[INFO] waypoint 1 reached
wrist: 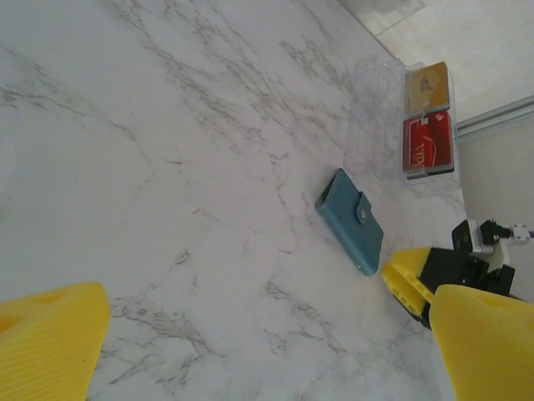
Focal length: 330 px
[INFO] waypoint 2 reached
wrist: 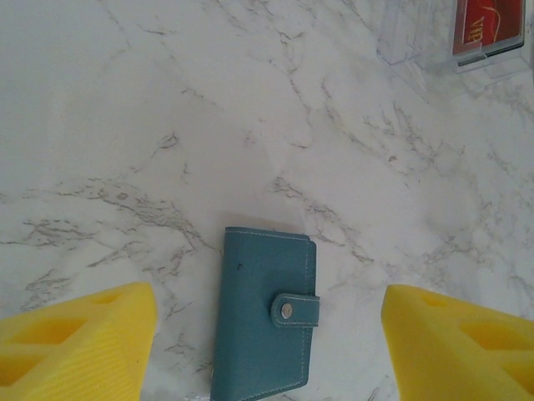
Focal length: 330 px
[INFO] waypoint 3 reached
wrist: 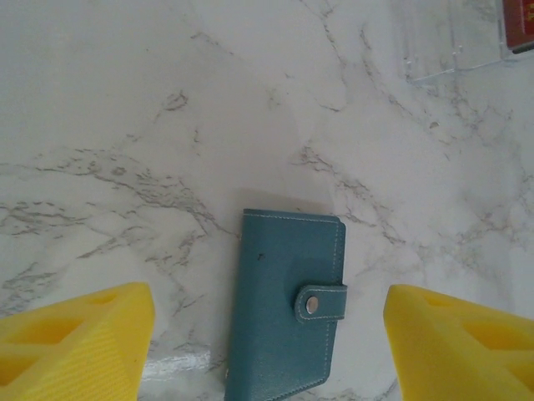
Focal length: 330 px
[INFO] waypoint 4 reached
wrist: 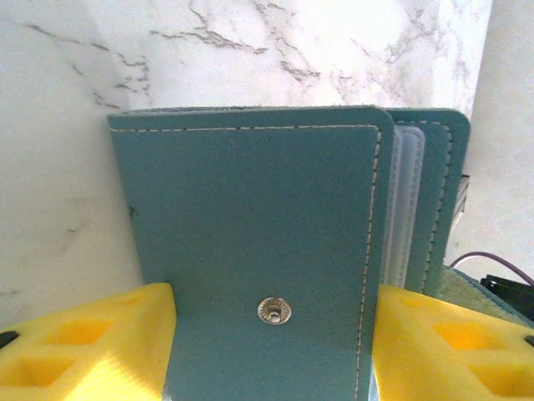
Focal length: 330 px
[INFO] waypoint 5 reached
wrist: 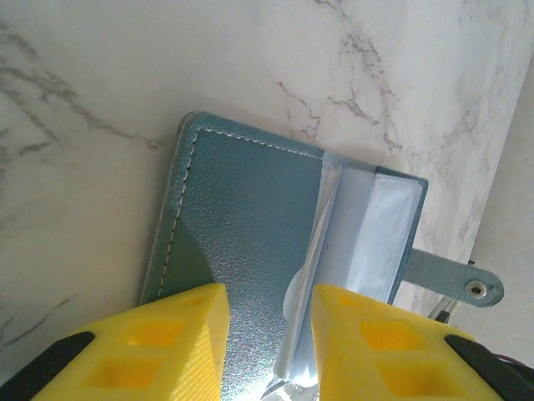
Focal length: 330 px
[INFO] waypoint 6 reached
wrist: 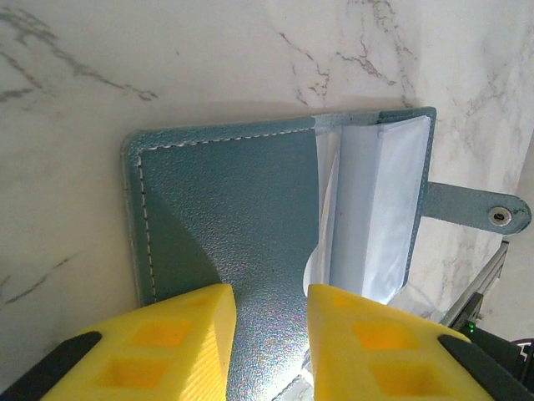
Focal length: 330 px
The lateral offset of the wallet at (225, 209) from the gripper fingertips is 0.012 metres to the left.
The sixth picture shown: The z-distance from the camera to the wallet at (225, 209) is 0.088 metres.
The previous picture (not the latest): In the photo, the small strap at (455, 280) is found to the right of the gripper.
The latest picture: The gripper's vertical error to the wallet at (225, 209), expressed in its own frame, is 0.027 metres up.
